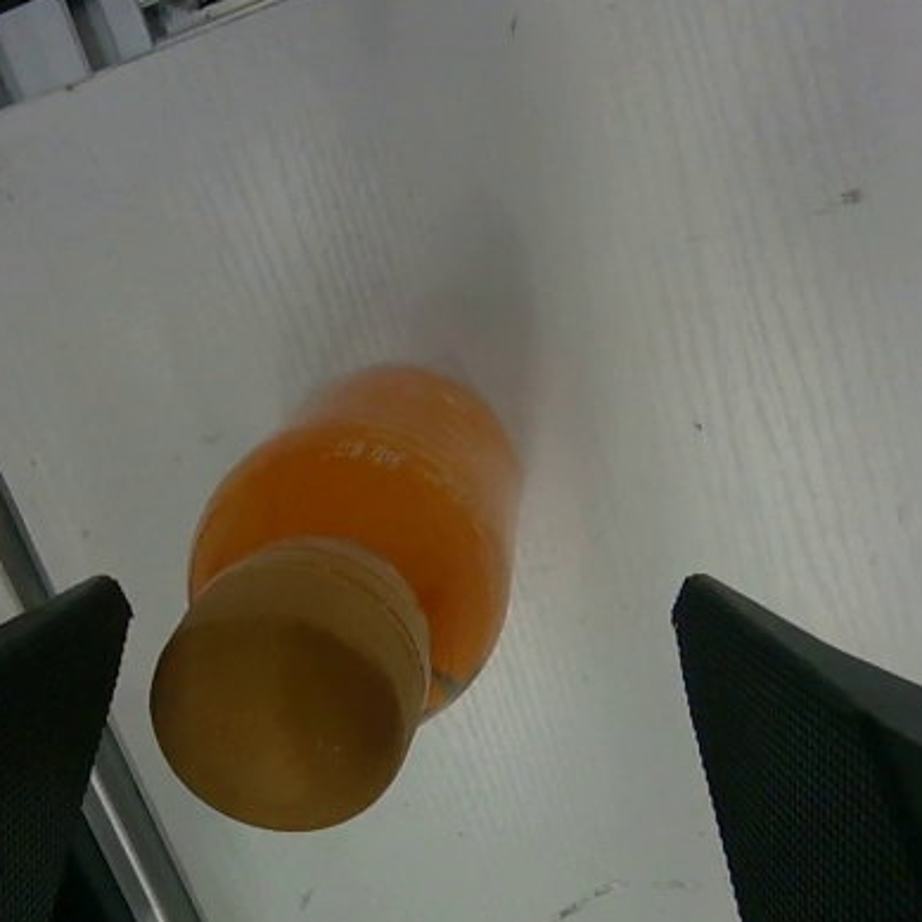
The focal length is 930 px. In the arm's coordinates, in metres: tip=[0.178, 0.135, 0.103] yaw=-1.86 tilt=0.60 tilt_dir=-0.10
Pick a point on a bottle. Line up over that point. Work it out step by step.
Bottle: pixel (354, 546)
Going straight down, the gripper lands at: (388, 641)
Error right in the picture ~ -0.006 m
Error up in the picture ~ 0.014 m
Picture right, in the arm's axes = (cos(yaw), sin(yaw)) = (cos(-1.86), sin(-1.86)) = (-0.285, -0.958)
Picture up, in the arm's axes = (-sin(yaw), cos(yaw)) = (0.958, -0.285)
Move = error right * picture right + error up * picture up = -0.006 * (-0.285, -0.958) + 0.014 * (0.958, -0.285) = (0.015, 0.002) m
New position = tip + move = (0.178, 0.135) + (0.015, 0.002) = (0.193, 0.137) m
Length of the move = sqrt(0.015**2 + 0.002**2) = 0.015 m
Lined up before the move (within 0.02 m)? 0.015 < 0.02, so yes
